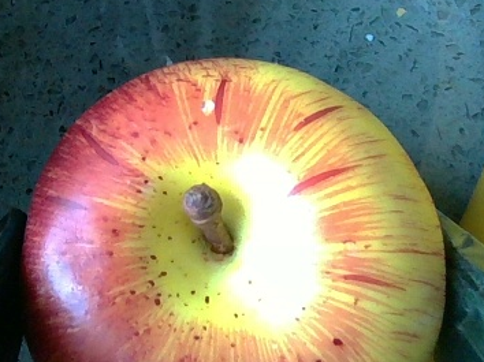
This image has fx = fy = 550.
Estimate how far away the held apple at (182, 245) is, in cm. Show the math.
True span ≈ 6.2 cm
Edges: (25, 245), (442, 245)
Apparent span = 442 − 25 = 417 px
Depth = focal length × true span ÷ apparent span = 550 × 6.2 ÷ 417 = 8.2 cm
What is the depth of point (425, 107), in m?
0.15
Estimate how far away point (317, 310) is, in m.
0.07
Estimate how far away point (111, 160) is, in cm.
8.4
